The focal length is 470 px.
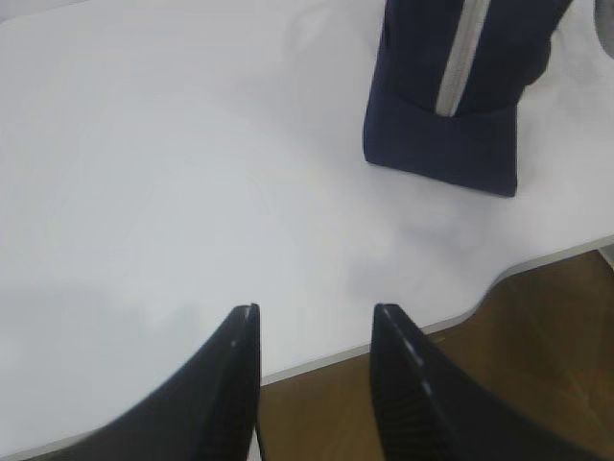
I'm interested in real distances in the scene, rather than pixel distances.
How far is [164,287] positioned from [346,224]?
15.5 cm

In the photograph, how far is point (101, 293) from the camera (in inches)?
14.58

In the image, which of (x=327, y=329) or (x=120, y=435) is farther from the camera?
(x=327, y=329)

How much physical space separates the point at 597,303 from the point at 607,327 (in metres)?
0.06

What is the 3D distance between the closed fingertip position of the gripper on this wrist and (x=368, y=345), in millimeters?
225

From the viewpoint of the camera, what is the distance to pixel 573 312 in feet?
3.43

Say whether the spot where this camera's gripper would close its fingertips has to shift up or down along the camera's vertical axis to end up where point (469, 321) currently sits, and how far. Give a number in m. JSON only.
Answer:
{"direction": "down", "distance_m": 0.046}

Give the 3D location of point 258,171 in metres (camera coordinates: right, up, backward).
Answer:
(-0.046, 0.040, -0.440)

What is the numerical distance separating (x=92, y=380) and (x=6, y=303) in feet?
0.35

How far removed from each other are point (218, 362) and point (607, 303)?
1.19 meters

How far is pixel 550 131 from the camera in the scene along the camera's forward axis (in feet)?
1.47

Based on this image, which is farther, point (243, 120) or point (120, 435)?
point (243, 120)

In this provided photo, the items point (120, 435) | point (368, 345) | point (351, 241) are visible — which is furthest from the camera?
point (351, 241)

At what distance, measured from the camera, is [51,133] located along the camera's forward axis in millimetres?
491

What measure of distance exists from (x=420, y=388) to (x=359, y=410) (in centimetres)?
94.0

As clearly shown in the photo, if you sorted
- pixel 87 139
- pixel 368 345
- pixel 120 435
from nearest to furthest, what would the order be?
pixel 120 435 < pixel 368 345 < pixel 87 139

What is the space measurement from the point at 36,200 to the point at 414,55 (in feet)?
1.16

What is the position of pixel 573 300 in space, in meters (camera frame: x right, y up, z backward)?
(0.593, -0.191, -1.062)

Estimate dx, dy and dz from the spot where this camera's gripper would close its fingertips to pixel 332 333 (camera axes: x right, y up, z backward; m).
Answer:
(0.016, -0.054, -0.218)

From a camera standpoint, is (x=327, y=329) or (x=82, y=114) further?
(x=82, y=114)

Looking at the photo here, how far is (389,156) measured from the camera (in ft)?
1.38

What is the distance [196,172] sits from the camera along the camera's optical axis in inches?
17.49

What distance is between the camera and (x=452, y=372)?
85 mm

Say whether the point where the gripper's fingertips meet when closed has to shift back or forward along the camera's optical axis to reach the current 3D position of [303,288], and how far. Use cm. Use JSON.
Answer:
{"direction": "forward", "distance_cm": 24.1}

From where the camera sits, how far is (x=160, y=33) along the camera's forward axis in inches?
23.40

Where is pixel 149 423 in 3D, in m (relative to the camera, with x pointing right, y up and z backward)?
(-0.023, -0.031, -0.070)

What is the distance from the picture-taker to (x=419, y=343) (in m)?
0.10
